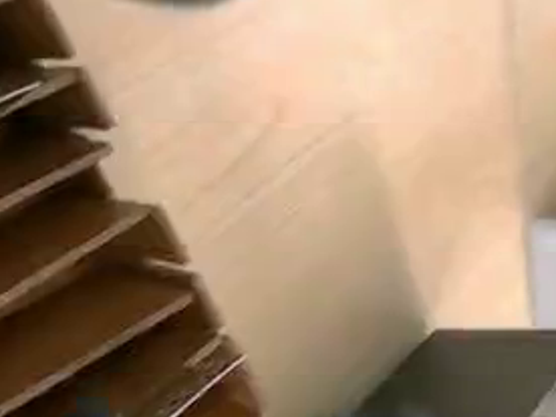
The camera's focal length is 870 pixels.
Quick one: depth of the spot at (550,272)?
About 758 millimetres

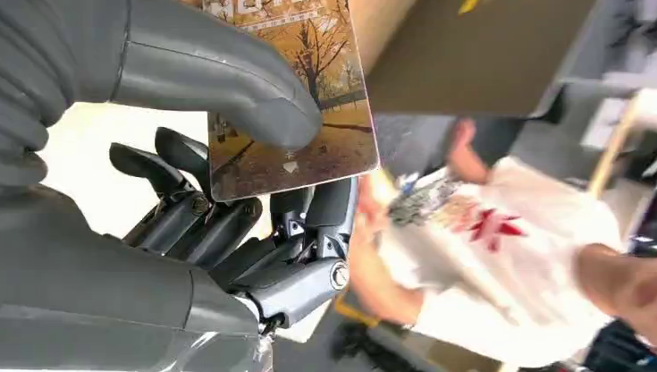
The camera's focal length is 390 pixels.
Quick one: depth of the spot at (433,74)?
About 414 millimetres

